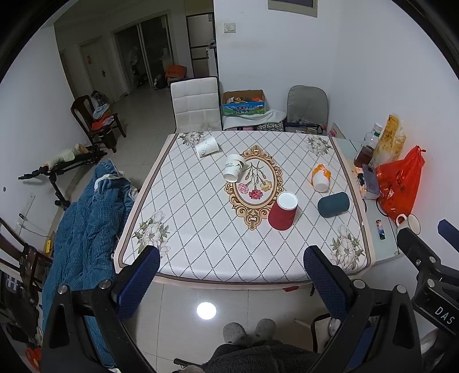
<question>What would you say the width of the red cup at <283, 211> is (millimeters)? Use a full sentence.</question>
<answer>From the image, the width of the red cup at <283, 211> is estimated at 75 mm.</answer>
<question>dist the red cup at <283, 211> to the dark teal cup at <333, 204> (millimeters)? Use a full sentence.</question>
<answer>The estimated distance from the dark teal cup at <333, 204> to the red cup at <283, 211> is 202 mm.</answer>
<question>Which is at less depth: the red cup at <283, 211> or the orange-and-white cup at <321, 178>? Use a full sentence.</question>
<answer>The nearer to the camera, of the red cup at <283, 211> and the orange-and-white cup at <321, 178>, is the red cup.</answer>
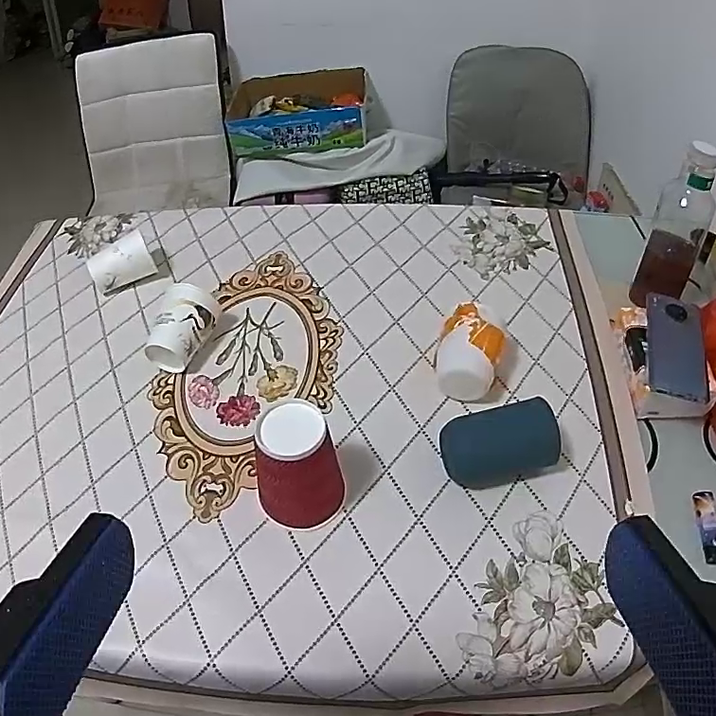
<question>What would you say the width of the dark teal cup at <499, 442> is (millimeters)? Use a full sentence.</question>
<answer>From the image, the width of the dark teal cup at <499, 442> is estimated at 77 mm.</answer>
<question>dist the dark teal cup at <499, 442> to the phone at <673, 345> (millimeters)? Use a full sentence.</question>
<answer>The estimated distance from the phone to the dark teal cup at <499, 442> is 263 mm.</answer>
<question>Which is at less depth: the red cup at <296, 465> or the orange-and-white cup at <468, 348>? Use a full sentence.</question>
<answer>The nearer to the camera, of the red cup at <296, 465> and the orange-and-white cup at <468, 348>, is the red cup.</answer>
